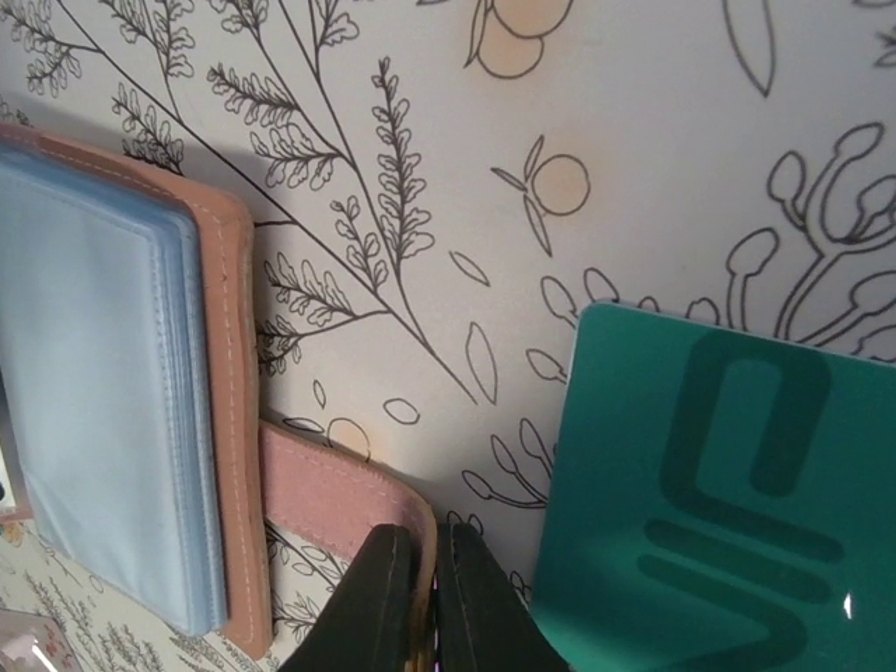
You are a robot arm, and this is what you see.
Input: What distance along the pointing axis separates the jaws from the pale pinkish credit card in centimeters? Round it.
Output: 9 centimeters
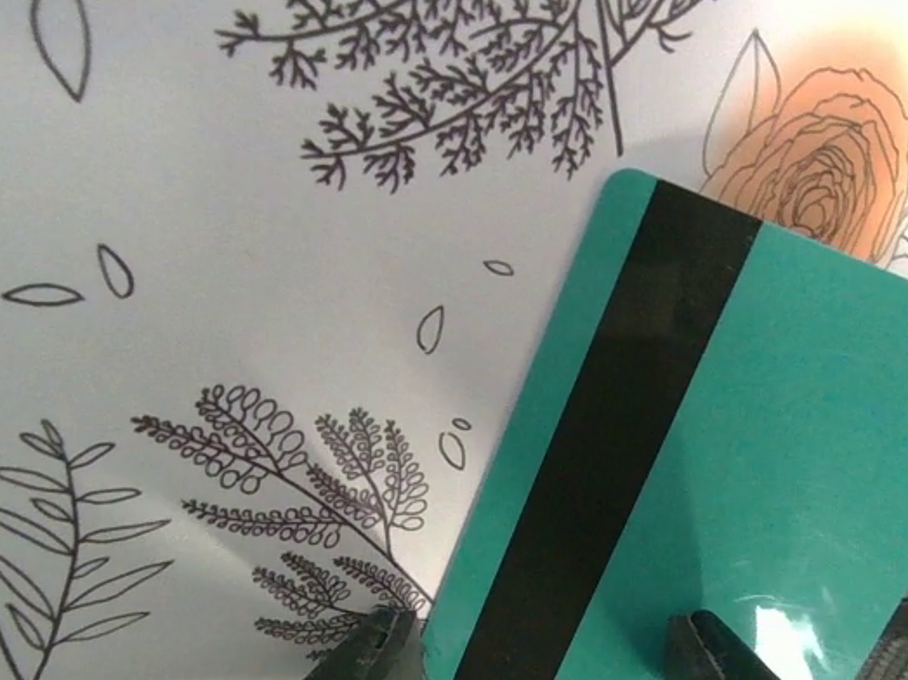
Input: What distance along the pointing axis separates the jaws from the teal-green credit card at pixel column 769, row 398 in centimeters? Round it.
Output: 1 centimeter
